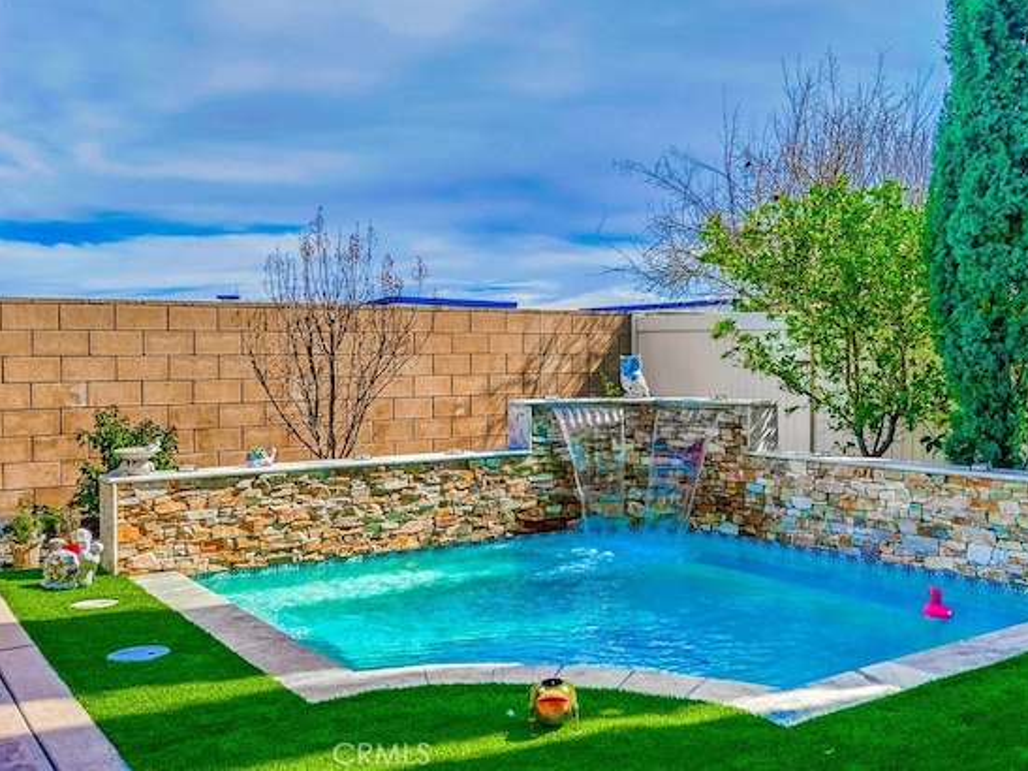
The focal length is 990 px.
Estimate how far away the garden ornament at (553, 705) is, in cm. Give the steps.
Edge pixels: (553, 677), (553, 728)
True size ≈ 24.2 cm
Size in the image = 728 - 677 = 51 px
Depth = focal length · true size / size in the image = 990 · 24.2 / 51 = 469.8 cm
